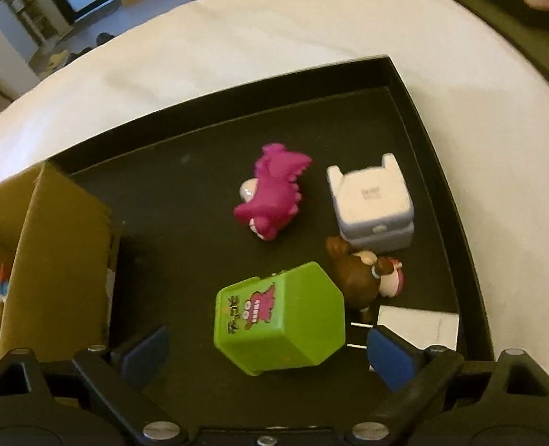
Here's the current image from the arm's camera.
What's the range from the camera to pixel <318, 417>? Measure in mm.

172 mm.

What distance is pixel <377, 207> from the camera at? Measure in mm.

184 mm.

Work out whether pixel <328, 315> or pixel <539, 193> is the more distant one.

Pixel <539, 193>.

Between pixel <376, 159> and pixel <360, 299>, what's closest to the camera?

Pixel <360, 299>.

